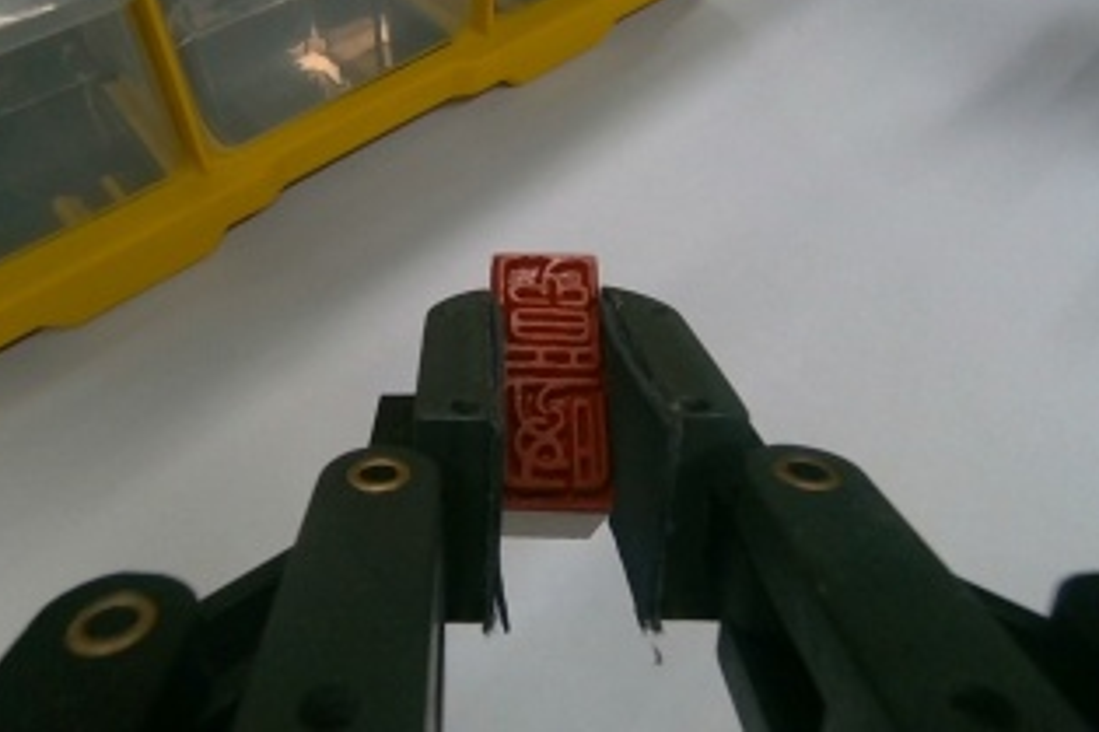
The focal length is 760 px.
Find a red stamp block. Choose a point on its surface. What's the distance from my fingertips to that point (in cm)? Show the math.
Where the fingertips would meet: at (531, 362), depth ≈ 11.4 cm
Red stamp block: at (544, 285), depth ≈ 9.2 cm
Forward = object depth − fingertip depth = 9.2 − 11.4 = -2.2 cm
Right of the fingertips ≈ 0.0 cm
Down from the fingertips ≈ -1.1 cm
Straight-line distance = √(forward² + right² + down²) = √((-2.2)² + 0.0² + (-1.1)²) = 2.5 cm
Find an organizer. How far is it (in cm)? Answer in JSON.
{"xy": [47, 75], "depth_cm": 19.6}
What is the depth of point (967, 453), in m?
0.221
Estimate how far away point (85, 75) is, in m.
0.202
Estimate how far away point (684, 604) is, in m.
0.081
